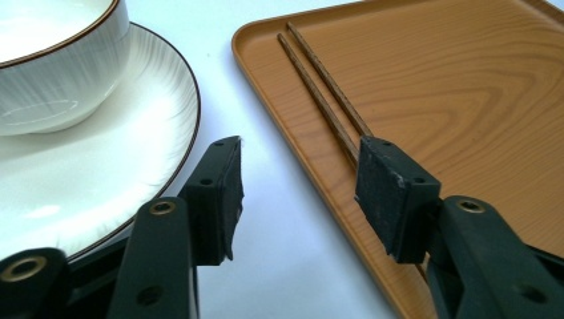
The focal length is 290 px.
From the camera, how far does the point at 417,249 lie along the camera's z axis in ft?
0.265

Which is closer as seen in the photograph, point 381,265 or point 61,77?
point 61,77

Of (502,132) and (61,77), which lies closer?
(61,77)

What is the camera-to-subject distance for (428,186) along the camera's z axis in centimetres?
7.5

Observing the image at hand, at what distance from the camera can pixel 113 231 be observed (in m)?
0.103

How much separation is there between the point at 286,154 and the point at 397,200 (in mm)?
114

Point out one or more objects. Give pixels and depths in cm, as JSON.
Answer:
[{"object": "chopsticks", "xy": [322, 100], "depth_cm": 21.1}, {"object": "plate", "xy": [100, 174], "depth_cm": 15.7}]

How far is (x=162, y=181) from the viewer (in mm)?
151

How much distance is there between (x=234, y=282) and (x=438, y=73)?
23.7 centimetres

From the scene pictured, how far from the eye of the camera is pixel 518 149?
0.703 feet

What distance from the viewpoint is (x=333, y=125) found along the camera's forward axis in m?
0.202

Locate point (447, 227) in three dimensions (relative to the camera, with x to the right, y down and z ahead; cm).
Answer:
(4.0, 1.7, 6.9)

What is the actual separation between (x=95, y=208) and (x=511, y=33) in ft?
1.348

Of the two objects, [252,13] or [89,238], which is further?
[252,13]

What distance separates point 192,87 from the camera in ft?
0.562

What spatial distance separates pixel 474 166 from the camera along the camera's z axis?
0.654 ft

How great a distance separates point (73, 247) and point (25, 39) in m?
0.127

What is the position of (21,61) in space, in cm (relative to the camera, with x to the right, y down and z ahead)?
(-9.8, -3.7, 10.8)
